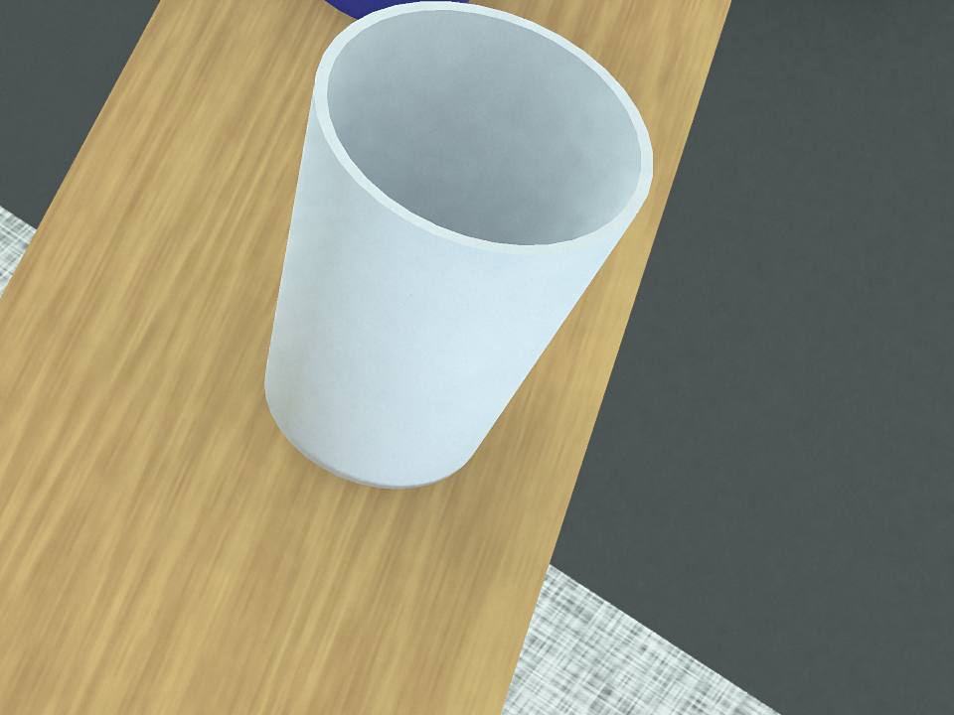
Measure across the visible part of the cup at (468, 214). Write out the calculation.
Actual size ≈ 12.0 cm
Edge pixels: (423, 486), (503, 11)
Apparent size = sqrt((503 - 423)^2 + (486 - 11)^2) = 482 px
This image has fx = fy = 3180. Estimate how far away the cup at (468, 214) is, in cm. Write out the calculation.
Depth = focal length * actual size / apparent size = 3180 * 12.0 / 482 = 79.2 cm
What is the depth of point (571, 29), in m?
0.927
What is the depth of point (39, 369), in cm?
78.4
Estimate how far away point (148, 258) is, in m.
0.819
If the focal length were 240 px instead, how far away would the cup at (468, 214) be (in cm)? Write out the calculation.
Depth = focal length * actual size / apparent size = 240 * 12.0 / 482 = 6.0 cm
